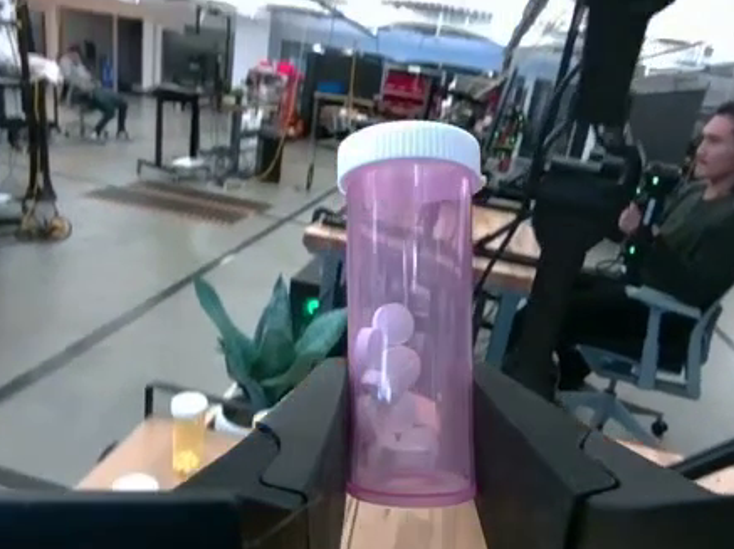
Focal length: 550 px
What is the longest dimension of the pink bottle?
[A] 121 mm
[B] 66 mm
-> B
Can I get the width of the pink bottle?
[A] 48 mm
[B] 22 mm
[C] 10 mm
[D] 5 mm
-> B
